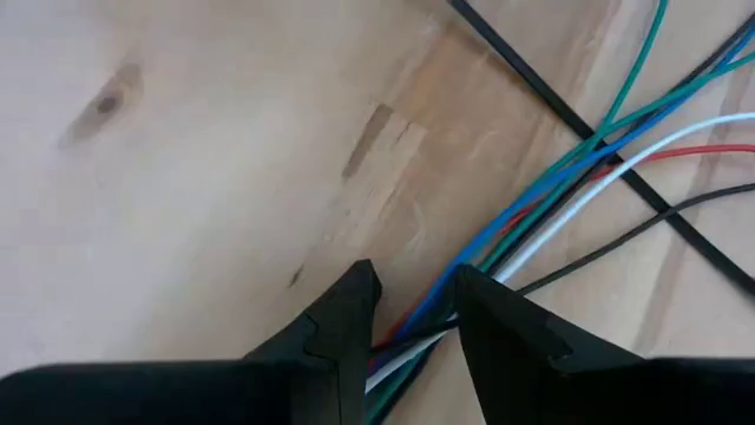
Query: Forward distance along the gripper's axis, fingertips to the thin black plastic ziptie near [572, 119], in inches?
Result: Roughly 1.3 in.
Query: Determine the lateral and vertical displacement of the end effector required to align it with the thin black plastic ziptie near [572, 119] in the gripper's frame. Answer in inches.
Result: 2.1 in to the right / 1.7 in up.
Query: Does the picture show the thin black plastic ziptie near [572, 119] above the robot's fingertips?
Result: Yes.
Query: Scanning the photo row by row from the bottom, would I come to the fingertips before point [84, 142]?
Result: Yes.
